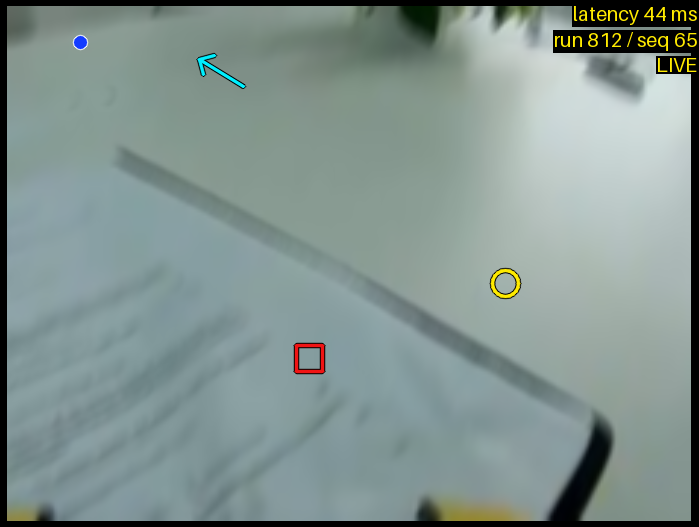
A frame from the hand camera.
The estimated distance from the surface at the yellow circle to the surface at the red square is 11.1 centimeters.
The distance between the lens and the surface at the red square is 16.8 centimeters.
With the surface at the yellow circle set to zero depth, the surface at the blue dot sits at 46.5 centimeters.
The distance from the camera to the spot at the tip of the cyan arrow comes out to 56.9 centimeters.
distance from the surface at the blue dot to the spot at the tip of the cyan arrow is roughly 30.0 centimeters
